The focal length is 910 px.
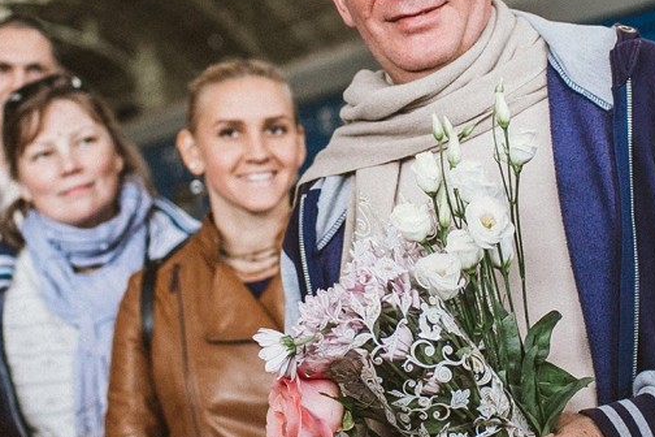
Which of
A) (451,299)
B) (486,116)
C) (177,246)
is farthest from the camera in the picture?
(177,246)

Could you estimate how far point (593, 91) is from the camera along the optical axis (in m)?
1.78

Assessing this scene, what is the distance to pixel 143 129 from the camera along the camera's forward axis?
25.6 feet

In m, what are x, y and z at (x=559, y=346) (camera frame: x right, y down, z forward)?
(0.46, 0.25, 1.77)

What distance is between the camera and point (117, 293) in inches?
124

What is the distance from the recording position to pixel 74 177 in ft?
10.7

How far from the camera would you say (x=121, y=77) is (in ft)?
69.1

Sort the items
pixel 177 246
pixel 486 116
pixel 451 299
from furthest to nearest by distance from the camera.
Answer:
pixel 177 246, pixel 486 116, pixel 451 299

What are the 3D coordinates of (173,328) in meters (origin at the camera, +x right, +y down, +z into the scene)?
(-0.47, 0.34, 2.86)

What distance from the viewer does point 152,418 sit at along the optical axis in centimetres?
287

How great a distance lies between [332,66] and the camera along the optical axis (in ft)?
15.2

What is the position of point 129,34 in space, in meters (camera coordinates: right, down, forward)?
(-4.55, -4.27, 21.31)

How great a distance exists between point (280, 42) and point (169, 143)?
11117 millimetres

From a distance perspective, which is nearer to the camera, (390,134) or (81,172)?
(390,134)

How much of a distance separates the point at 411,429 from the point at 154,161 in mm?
6092

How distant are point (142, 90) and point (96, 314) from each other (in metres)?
7.76

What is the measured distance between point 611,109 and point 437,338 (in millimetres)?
643

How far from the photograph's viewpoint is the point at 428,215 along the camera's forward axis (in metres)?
1.49

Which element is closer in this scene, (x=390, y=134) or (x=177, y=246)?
(x=390, y=134)

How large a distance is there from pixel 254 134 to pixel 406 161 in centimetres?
103

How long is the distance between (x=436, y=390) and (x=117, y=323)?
1717mm

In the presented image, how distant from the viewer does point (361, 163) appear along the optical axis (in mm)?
2010

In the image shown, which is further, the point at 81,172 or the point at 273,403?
the point at 81,172
